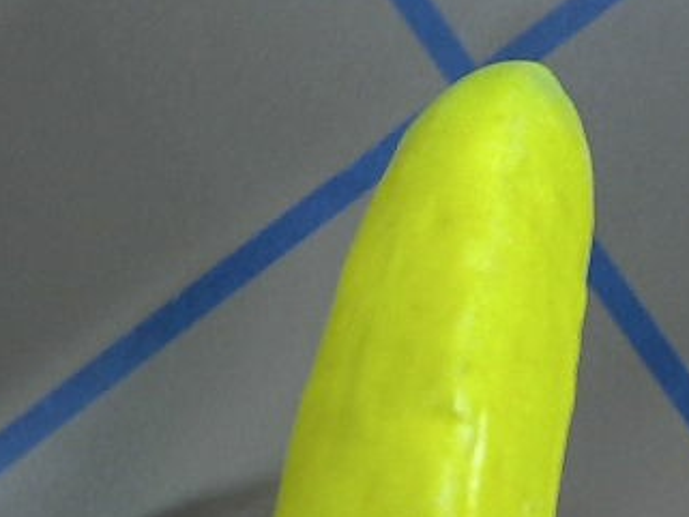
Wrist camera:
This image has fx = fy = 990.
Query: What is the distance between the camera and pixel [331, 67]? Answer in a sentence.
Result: The range from the camera to pixel [331, 67] is 297 millimetres.
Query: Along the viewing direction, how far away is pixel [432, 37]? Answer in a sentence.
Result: The photo places pixel [432, 37] at a depth of 300 millimetres.
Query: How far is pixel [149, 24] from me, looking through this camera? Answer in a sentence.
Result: The camera is separated from pixel [149, 24] by 289 millimetres.
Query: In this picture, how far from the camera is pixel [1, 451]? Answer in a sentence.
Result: Seen from the camera, pixel [1, 451] lies at a depth of 291 millimetres.
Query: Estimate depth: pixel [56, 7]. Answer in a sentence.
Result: Relative to the camera, pixel [56, 7] sits at a depth of 285 millimetres.
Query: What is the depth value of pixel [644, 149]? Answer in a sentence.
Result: Seen from the camera, pixel [644, 149] lies at a depth of 310 millimetres.
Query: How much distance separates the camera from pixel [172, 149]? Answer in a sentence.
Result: In this image, the depth of pixel [172, 149] is roughly 292 millimetres.
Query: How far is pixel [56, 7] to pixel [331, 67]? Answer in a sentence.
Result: Between pixel [56, 7] and pixel [331, 67], the distance is 82 millimetres.
